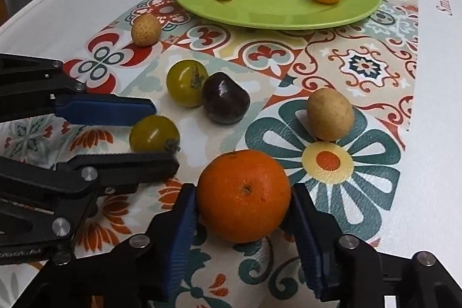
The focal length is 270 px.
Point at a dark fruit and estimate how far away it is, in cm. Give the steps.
Pixel: (226, 100)
Endpoints: (204, 84), (242, 117)
Span in pixels = sqrt((242 - 204)^2 + (117 - 84)^2) = 50 px
Real span ≈ 2.9 cm
Depth = focal length * real span / span in pixels = 270 * 2.9 / 50 = 15.7 cm
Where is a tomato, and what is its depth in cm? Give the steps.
Pixel: (187, 77)
Endpoints: (180, 105), (191, 59)
Span in pixels = sqrt((191 - 180)^2 + (105 - 59)^2) = 47 px
Real span ≈ 2.8 cm
Depth = focal length * real span / span in pixels = 270 * 2.8 / 47 = 16.1 cm
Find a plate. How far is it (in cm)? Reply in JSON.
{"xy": [287, 7], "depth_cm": 23.7}
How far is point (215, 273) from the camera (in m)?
0.109
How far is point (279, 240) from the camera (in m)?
0.117
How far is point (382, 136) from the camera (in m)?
0.150
